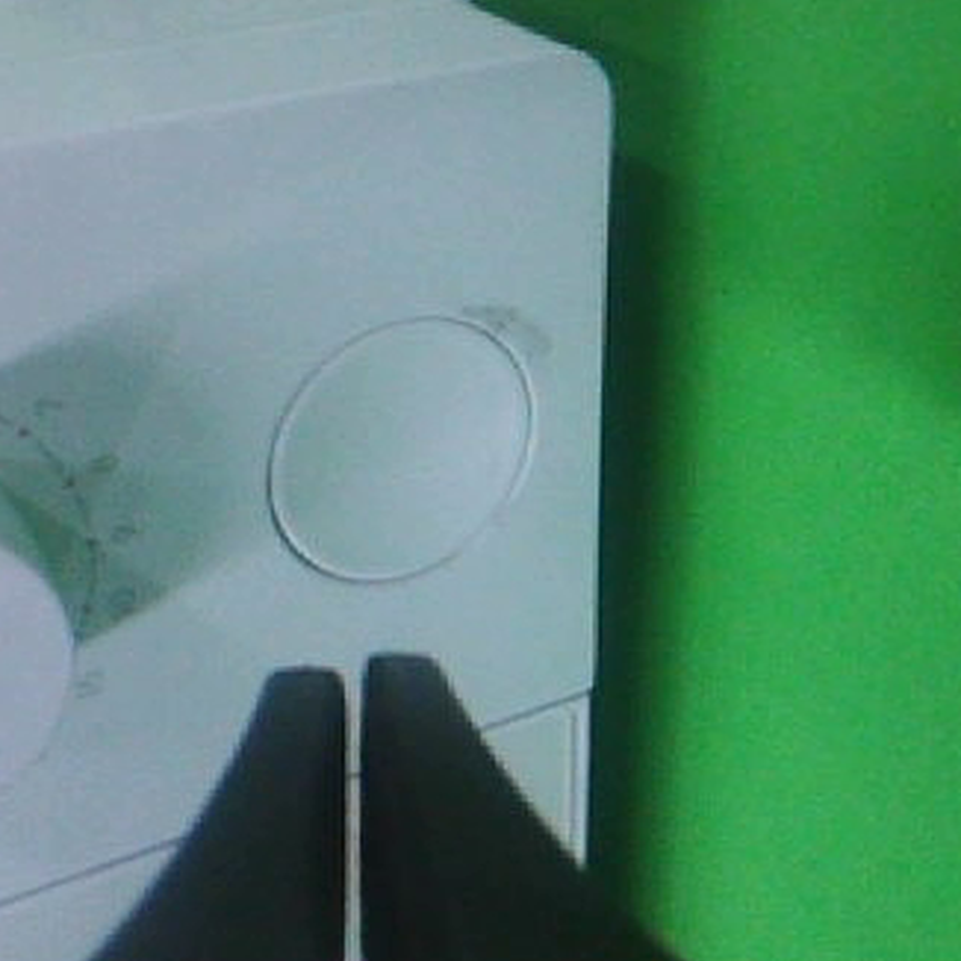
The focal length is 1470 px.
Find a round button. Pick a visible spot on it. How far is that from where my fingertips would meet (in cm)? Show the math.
Where the fingertips would meet: at (323, 766), depth ~ 12.0 cm
Round button: at (402, 440), depth ~ 17.0 cm
Forward = object depth - fingertip depth = 17.0 - 12.0 = 5.0 cm
Right of the fingertips ~ 0.9 cm
Down from the fingertips ~ -2.5 cm
Total distance = sqrt(forward**2 + right**2 + down**2) = sqrt(5.0**2 + 0.9**2 + (-2.5)**2) = 5.7 cm
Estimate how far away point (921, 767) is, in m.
0.158
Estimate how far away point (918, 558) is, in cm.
15.4
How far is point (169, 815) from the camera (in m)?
0.180
